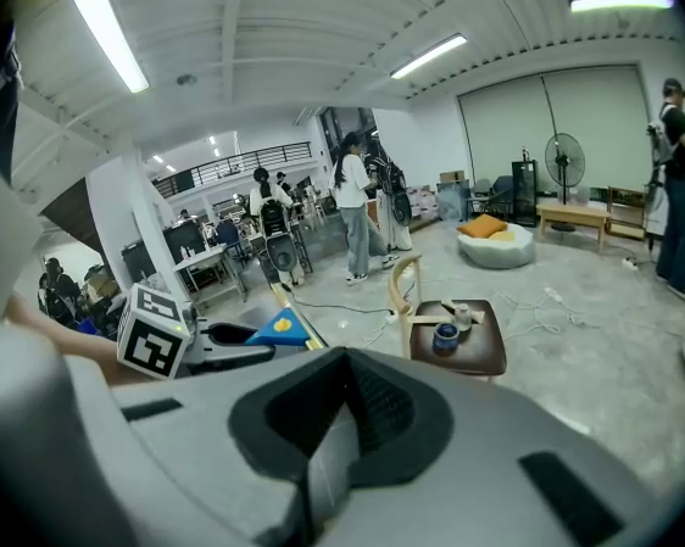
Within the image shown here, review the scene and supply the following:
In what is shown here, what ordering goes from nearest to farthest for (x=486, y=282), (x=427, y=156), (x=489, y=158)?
(x=486, y=282) < (x=489, y=158) < (x=427, y=156)

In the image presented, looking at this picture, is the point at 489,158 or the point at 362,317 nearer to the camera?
the point at 362,317

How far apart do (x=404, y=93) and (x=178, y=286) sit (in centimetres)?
545.8

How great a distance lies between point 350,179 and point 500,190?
9.475ft

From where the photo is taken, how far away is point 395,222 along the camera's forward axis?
97.69 inches

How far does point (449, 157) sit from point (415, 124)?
118.3 centimetres

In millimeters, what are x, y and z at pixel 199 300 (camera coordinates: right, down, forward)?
(-2005, 401, 2229)

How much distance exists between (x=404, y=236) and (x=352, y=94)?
2.87 meters

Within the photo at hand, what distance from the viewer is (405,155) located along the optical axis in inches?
157.68

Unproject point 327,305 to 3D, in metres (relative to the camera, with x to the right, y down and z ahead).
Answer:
(-0.159, 0.330, 1.901)

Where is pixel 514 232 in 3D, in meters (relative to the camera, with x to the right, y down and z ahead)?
(1.994, -0.450, 1.611)

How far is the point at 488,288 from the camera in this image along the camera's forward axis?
1.34m

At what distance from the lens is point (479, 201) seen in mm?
2802

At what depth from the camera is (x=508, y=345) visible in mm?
843

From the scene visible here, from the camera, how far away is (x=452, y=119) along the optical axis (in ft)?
8.84

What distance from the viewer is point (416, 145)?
143.56 inches

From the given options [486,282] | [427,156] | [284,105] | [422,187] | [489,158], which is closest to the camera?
[486,282]

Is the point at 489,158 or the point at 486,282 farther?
the point at 489,158

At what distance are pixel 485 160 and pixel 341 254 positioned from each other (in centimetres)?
347.5

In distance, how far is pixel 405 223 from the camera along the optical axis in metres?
2.45

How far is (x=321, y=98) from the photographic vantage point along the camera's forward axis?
2.30m

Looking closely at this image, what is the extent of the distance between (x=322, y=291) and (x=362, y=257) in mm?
627
